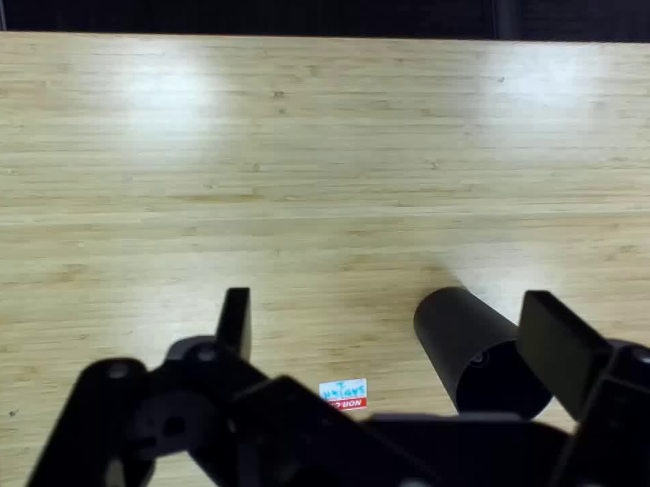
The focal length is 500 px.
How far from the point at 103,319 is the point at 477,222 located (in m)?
0.371

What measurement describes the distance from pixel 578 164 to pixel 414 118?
17.2cm

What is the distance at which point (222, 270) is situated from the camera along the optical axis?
46.3 cm

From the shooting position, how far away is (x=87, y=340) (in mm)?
464

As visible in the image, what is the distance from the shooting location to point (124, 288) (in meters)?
0.452

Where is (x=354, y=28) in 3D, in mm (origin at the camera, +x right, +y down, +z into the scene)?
(73, -542, 1256)

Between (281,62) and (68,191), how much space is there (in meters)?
0.212

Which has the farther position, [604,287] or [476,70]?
[604,287]

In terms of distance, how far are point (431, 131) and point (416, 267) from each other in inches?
5.22

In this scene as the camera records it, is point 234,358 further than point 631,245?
No

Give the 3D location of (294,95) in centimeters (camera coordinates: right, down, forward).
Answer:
(-2.6, -12.6, 42.1)

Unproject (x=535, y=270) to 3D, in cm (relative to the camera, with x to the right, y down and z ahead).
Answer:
(21.5, 2.8, 52.4)

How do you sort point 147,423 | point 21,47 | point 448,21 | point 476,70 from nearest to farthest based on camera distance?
point 147,423
point 21,47
point 476,70
point 448,21

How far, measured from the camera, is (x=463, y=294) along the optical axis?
0.495m

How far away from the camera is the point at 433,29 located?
129.5 cm

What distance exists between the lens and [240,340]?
0.411 feet

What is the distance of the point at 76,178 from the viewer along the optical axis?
16.20 inches

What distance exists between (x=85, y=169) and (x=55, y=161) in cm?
2.4

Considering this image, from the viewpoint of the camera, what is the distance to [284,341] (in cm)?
50.1

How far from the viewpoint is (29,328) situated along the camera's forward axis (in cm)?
45.0

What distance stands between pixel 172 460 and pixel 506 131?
1.554 ft

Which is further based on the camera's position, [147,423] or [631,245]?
[631,245]

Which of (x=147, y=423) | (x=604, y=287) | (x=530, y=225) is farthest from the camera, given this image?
(x=604, y=287)
